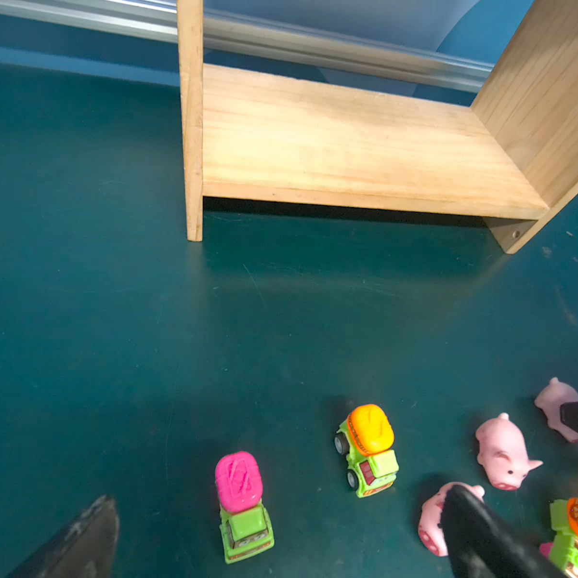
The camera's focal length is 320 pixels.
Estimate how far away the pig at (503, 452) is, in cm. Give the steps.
Real size ≈ 3.6 cm
Endpoints: (484, 467), (523, 439)
Size in the image = √((523 − 484)² + (467 − 439)²) = 48 px
Depth = focal length × real size ÷ size in the image = 320 × 3.6 ÷ 48 = 24.0 cm
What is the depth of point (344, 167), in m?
0.319
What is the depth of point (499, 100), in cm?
41.2
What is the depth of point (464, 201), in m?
0.334
